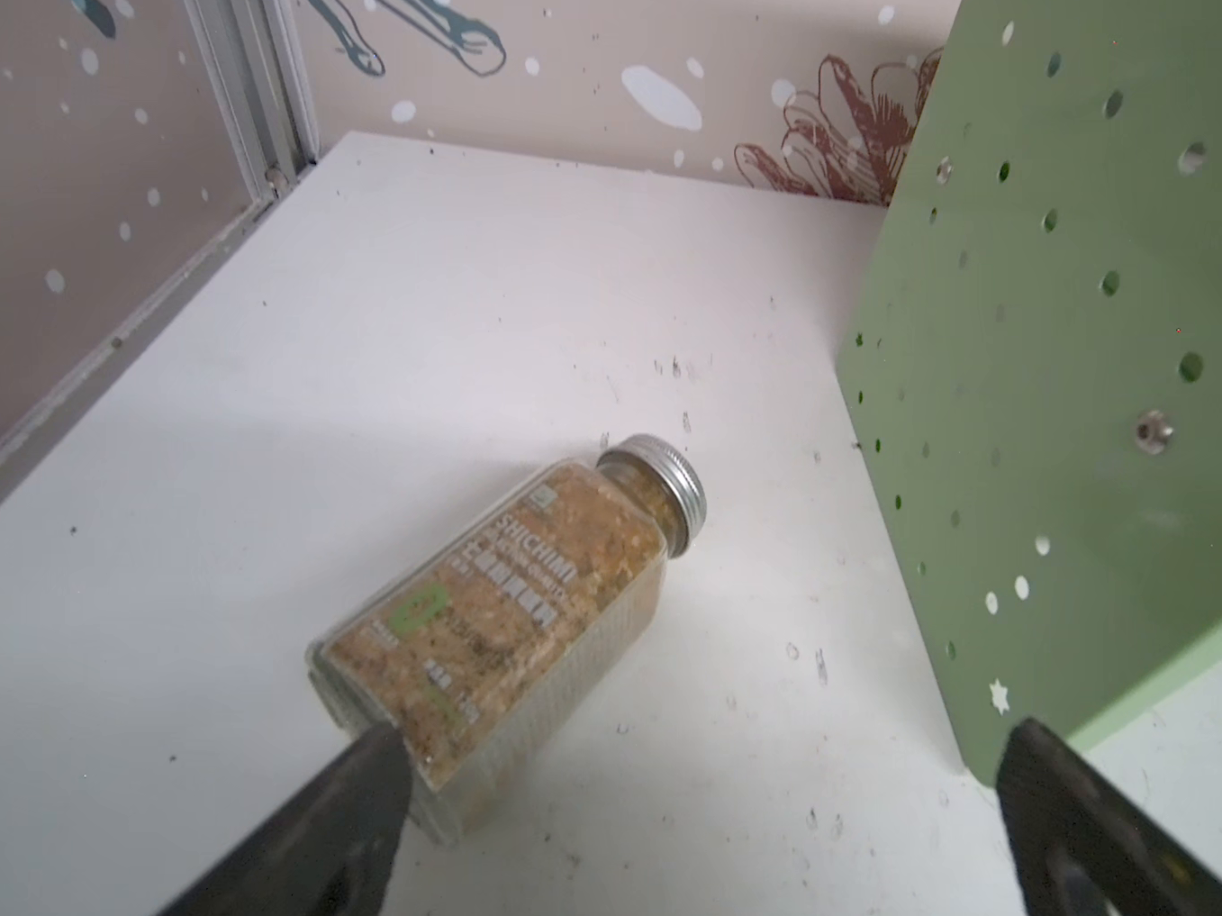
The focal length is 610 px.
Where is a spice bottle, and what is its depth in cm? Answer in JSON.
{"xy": [480, 646], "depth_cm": 14.9}
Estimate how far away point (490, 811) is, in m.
0.169
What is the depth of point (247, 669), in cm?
18.5
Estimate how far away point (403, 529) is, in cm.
22.6
